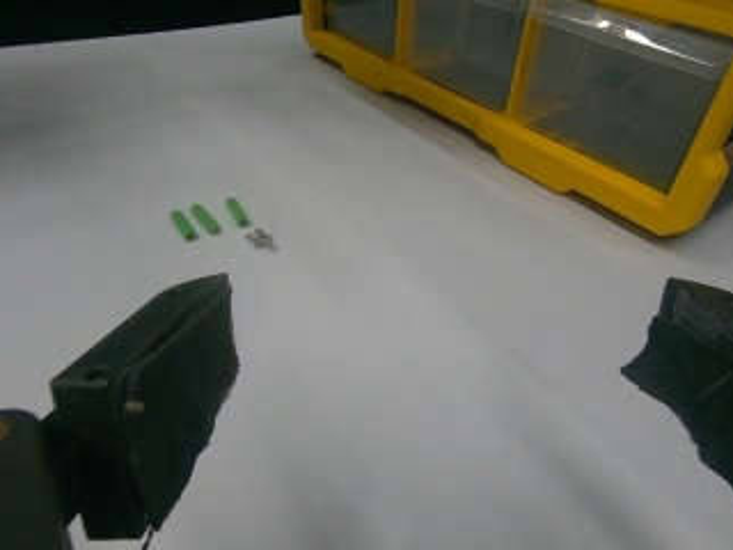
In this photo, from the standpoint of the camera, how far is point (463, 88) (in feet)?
1.187

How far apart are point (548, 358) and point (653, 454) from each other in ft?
0.174

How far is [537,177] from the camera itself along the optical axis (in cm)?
31.9

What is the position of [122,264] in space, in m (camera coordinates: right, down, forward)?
(-0.121, -0.005, 0.253)

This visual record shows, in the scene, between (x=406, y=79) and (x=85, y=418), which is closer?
(x=85, y=418)

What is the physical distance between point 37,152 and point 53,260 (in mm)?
125

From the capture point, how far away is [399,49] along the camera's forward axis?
397mm

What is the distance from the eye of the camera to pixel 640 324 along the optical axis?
228 mm

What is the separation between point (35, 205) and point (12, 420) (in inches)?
10.75

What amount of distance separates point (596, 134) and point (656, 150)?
0.037m

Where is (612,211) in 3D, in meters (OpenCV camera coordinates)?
(0.152, -0.039, 0.298)

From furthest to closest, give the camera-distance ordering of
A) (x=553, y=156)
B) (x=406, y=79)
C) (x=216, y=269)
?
(x=406, y=79) > (x=553, y=156) > (x=216, y=269)

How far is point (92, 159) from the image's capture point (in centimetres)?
32.9

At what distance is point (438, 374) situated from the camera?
205mm

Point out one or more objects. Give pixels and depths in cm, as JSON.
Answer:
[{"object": "small metal screw", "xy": [262, 239], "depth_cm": 27.0}, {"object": "organizer", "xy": [594, 104], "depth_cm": 28.2}]

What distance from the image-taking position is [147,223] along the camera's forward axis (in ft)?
0.914

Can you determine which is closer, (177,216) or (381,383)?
(381,383)

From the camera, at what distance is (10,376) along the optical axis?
0.201 m
